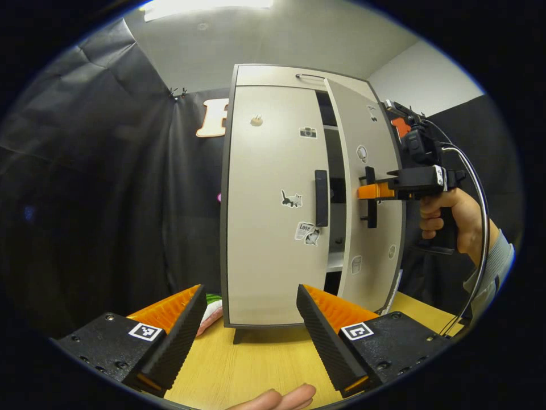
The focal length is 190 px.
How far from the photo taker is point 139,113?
51.1cm

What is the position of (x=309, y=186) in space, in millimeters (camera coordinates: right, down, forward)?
(89, -51, 436)

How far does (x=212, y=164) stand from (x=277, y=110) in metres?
0.517

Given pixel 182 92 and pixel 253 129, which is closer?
pixel 253 129

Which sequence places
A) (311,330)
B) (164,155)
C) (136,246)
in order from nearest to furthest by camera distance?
(311,330)
(136,246)
(164,155)

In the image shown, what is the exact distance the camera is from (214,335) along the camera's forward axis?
45.2 cm

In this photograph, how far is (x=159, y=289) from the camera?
68.4 cm

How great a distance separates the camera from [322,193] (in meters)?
0.402

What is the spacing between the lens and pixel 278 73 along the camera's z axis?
1.527 feet

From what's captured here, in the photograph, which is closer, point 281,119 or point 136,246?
point 281,119

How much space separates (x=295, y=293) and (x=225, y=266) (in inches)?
7.91

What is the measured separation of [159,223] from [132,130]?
52.2 cm

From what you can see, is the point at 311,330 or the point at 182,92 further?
the point at 182,92

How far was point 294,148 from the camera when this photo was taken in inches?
17.29

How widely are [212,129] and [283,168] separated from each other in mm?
635

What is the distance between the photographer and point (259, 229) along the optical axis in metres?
0.420

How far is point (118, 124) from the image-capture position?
39.5 centimetres

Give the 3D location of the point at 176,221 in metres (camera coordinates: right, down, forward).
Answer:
(-0.482, 0.092, 0.813)

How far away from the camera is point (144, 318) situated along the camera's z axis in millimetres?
67

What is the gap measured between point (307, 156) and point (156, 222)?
0.749 metres

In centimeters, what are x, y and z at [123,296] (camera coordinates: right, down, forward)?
(-54.6, 39.7, 42.0)

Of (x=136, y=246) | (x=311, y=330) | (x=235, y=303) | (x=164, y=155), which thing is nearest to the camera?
(x=311, y=330)

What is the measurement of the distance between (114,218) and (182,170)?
467mm
